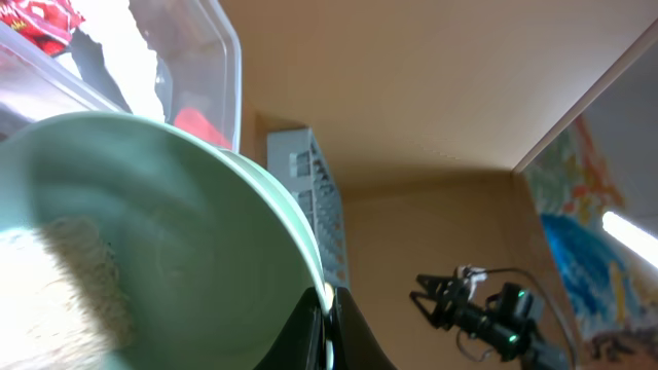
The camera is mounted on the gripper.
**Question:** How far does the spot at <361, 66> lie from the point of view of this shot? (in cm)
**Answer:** Its depth is about 63.0 centimetres.

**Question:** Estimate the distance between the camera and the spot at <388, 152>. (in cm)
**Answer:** Depth: 96.0 centimetres.

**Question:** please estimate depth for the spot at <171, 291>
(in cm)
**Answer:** Approximately 14.4 centimetres.

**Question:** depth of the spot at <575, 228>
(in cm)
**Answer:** 256.8 centimetres from the camera.

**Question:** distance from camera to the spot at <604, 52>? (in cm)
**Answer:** Depth: 66.0 centimetres.

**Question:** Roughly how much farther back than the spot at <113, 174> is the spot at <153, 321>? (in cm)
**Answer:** 2.2 centimetres.

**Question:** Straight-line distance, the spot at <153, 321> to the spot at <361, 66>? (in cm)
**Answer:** Looks like 58.0 centimetres.

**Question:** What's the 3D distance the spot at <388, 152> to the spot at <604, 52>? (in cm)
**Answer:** Somewhere around 51.4 centimetres.

